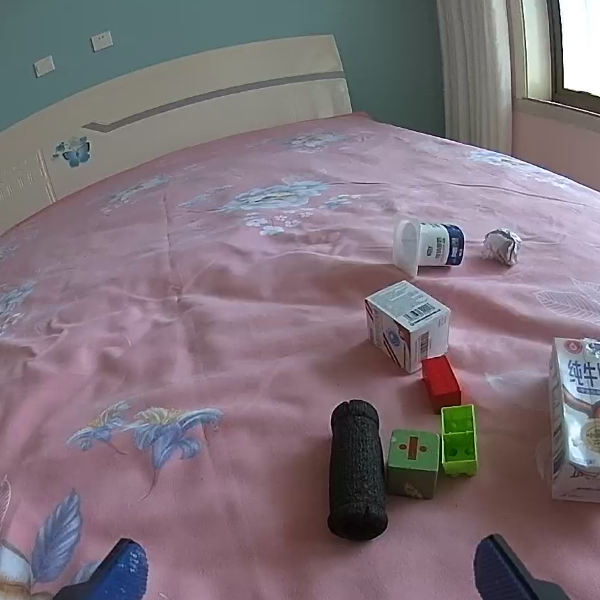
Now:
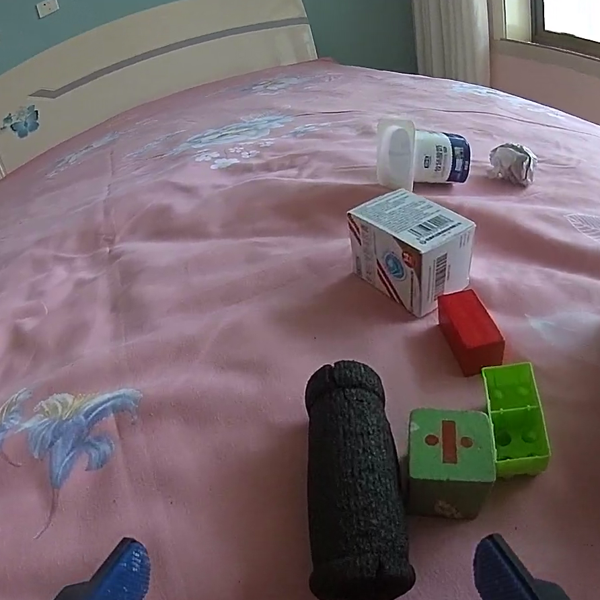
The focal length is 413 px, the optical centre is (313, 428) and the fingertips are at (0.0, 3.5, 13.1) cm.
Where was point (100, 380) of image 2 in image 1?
[188, 401]
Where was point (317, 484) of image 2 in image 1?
[335, 467]
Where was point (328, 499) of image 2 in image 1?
[340, 475]
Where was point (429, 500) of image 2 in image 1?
[400, 483]
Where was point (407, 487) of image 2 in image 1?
[387, 474]
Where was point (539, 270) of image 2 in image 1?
[503, 338]
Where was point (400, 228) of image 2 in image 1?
[398, 313]
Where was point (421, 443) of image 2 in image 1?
[396, 448]
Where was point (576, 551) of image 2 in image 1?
[496, 522]
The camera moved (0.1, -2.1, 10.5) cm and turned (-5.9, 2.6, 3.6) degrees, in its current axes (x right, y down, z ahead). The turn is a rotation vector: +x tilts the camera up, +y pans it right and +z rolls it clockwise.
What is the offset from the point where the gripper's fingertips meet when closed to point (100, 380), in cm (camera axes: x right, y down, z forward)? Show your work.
In image 1: (188, 401)
Lens distortion: too large to triangulate
Depth ≈ 20.9 cm
Right of the camera ≈ -12.0 cm
Down from the camera ≈ -2.7 cm
From the fingertips = (right, down, depth) - fingertips = (-12.0, -2.7, 20.9) - (0.0, 3.5, 13.1) = (-12.0, -6.2, 7.8) cm
Between the fingers? no
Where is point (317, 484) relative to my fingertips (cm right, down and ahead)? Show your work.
In image 1: (335, 467)
Lens distortion: small
Corrected for the turn = (335, 467) rotated by (5.9, -2.6, -3.6) degrees = (317, 423)
Parallax in y = 423 - 484 = -61 px
Pixels from centre = 423 - 428 = -5 px
Depth = (focal length · move down - pixels from centre · move ahead) / parallax = (413 · (-2.1) - (-5) · 10.5) / (-61) = (-867.3 - (-52.5)) / (-61) = -814.8 / (-61) = 13.4 cm
Right of the camera = (x - centre x) · depth / focal length = (317 - 313) · 13.4 / 413 = 0.1 cm
Down from the camera = (y - centre y) · depth / focal length = (484 - 428) · 13.4 / 413 = 1.8 cm
From the fingertips = (right, down, depth) - fingertips = (0.1, 1.8, 13.4) - (0.0, 3.5, 13.1) = (0.1, -1.7, 0.3) cm
Between the fingers? maybe
